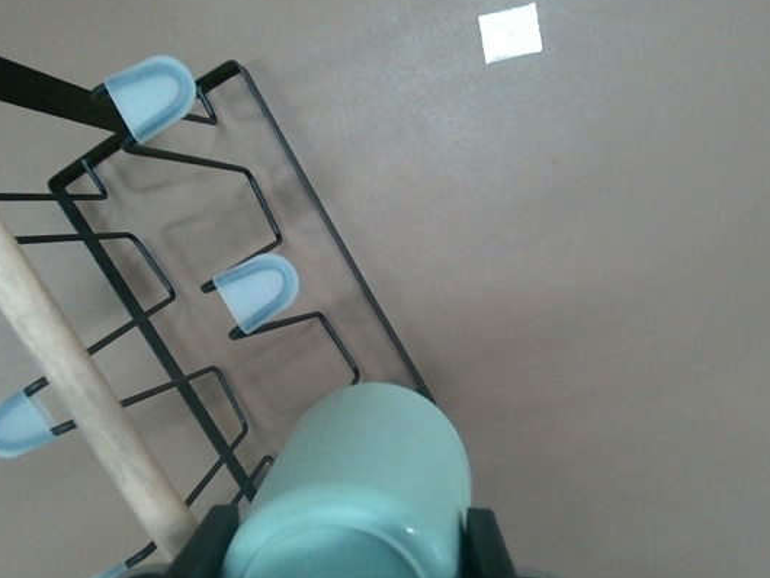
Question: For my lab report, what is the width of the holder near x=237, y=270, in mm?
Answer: around 25 mm

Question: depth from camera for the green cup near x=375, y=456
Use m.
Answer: around 0.150 m

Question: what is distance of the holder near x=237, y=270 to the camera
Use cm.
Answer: around 17.7 cm

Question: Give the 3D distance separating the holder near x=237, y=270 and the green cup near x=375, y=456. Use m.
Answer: around 0.074 m

